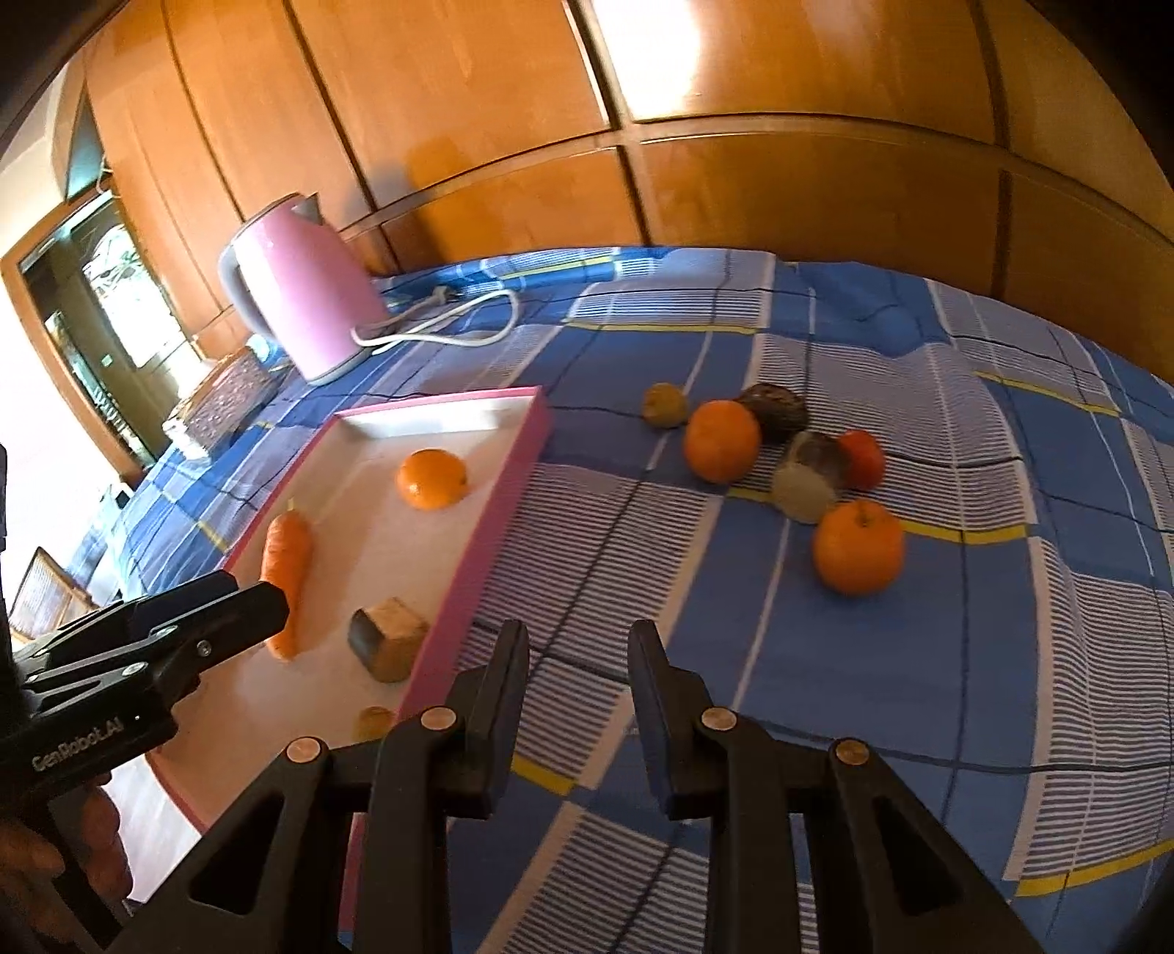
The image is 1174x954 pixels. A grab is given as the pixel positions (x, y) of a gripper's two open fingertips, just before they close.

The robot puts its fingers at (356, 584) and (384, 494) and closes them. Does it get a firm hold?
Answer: No

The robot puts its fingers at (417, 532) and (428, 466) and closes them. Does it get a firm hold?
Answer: Yes

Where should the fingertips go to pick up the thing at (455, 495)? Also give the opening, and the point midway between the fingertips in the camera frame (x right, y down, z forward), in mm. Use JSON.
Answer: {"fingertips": [[381, 500], [507, 475]], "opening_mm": 86, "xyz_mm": [-80, -14, 256]}

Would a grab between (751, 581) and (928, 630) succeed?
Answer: No

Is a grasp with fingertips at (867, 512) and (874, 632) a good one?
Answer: Yes

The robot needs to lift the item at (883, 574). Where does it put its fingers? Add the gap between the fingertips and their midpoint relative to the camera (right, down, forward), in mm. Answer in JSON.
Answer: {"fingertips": [[789, 537], [915, 593]], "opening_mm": 61, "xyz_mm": [112, 21, 158]}

